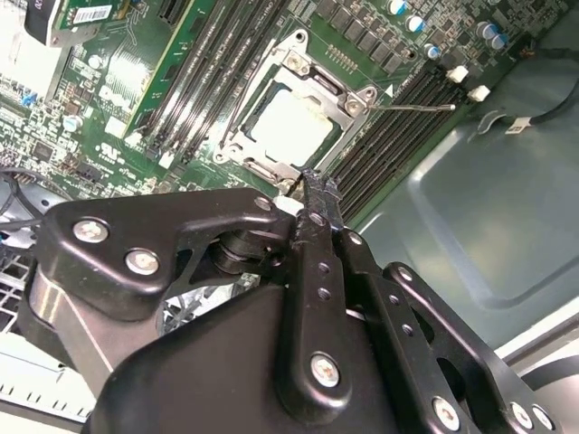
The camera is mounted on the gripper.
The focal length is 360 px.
Question: Is the distance from the camera to the spot at pixel [180, 273] smaller than the distance from the camera to the spot at pixel [127, 278]?
A) Yes B) No
Answer: B

Question: Is the distance from the camera to the spot at pixel [297, 318] smaller than the distance from the camera to the spot at pixel [498, 260]?
A) No B) Yes
Answer: B

Question: Is the distance from the camera to the spot at pixel [58, 372] smaller than the distance from the camera to the spot at pixel [325, 195]?
A) Yes B) No
Answer: B

